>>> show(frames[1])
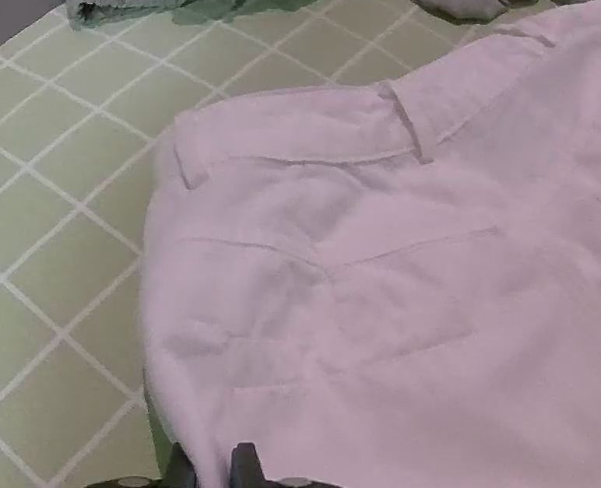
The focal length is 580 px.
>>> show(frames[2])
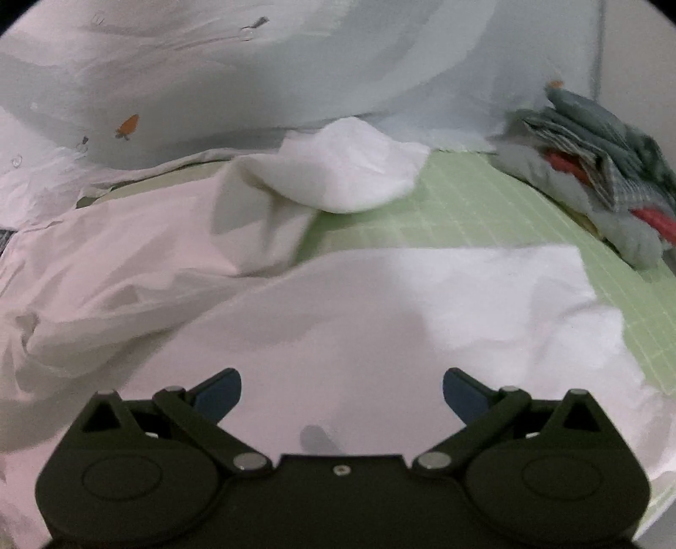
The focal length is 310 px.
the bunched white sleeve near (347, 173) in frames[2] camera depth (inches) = 14
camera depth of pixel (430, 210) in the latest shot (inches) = 14
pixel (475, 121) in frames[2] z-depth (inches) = 20
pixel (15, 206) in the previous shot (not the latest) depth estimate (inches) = 10
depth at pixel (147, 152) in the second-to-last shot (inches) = 11
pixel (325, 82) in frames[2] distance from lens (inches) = 17
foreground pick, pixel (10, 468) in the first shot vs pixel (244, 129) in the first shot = pixel (10, 468) in the first shot
